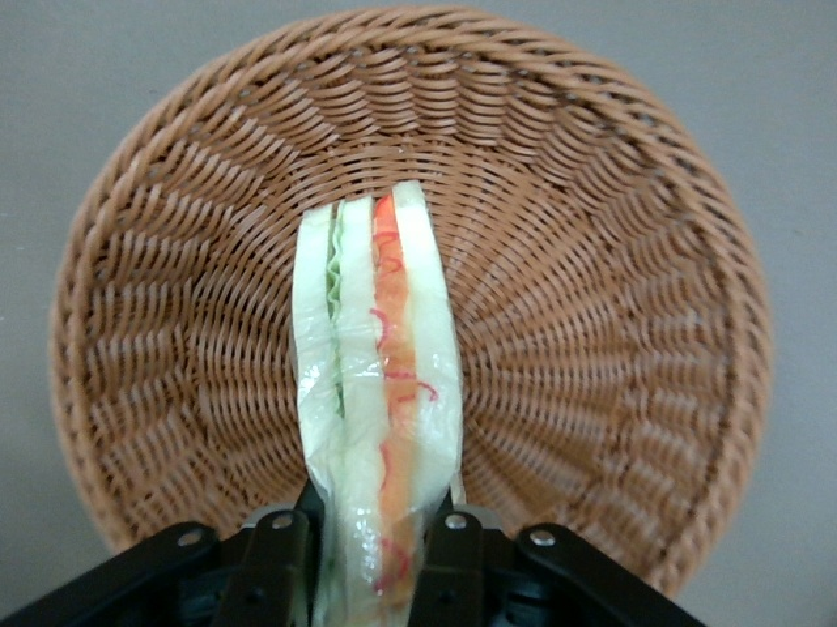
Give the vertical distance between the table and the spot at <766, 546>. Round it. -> roughly 0 cm
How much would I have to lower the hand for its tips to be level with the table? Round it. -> roughly 10 cm
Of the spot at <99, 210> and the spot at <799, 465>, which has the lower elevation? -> the spot at <799, 465>
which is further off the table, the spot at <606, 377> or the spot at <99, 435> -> the spot at <99, 435>
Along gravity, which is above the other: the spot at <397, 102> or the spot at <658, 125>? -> the spot at <658, 125>
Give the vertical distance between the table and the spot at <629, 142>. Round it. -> roughly 5 cm
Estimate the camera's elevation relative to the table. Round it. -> roughly 25 cm
